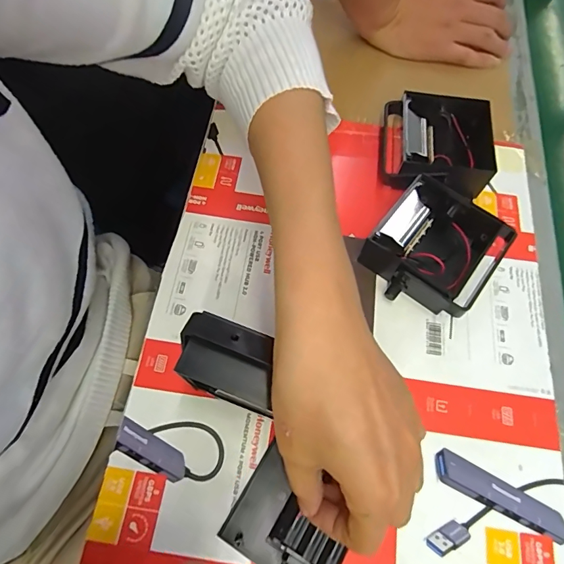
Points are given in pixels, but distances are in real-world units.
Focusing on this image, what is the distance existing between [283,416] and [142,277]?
0.993 ft

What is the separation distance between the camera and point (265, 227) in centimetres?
37.5

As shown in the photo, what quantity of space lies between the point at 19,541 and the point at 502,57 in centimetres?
64.9

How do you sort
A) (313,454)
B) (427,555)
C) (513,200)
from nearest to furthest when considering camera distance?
(313,454) < (427,555) < (513,200)

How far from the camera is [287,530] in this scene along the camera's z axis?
26.7cm

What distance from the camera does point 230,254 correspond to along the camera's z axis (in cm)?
36.3

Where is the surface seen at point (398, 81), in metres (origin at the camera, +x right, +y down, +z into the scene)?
(0.136, -0.233, 0.490)

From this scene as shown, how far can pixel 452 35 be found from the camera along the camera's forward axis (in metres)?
0.45

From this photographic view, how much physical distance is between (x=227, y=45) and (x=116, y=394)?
28.4 cm

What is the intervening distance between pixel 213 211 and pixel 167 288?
83 mm

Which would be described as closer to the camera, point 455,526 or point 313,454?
point 313,454

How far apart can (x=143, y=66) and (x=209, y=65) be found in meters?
0.04

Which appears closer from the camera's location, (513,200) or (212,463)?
(212,463)

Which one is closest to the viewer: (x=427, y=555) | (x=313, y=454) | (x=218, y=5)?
(x=313, y=454)

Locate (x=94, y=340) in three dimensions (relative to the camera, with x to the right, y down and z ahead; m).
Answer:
(-0.160, 0.050, 0.361)

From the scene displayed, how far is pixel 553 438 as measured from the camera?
31.0 cm

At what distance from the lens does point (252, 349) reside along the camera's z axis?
0.24m

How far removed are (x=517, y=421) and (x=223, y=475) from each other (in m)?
0.22

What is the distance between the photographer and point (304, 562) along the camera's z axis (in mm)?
260

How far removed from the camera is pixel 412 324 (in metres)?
0.34

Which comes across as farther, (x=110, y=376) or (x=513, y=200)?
(x=513, y=200)

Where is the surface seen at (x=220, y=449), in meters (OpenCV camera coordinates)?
(-0.044, 0.120, 0.301)

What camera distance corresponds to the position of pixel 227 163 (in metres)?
0.41
